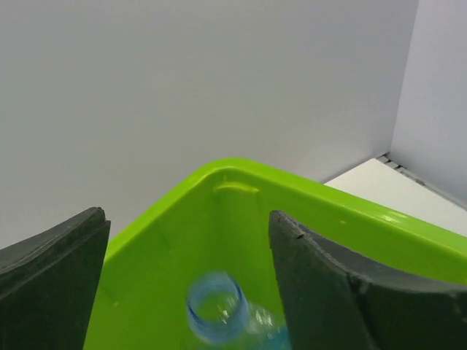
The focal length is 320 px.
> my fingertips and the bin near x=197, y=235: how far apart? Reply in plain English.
The bin sits 20.4 centimeters from the gripper's fingertips.
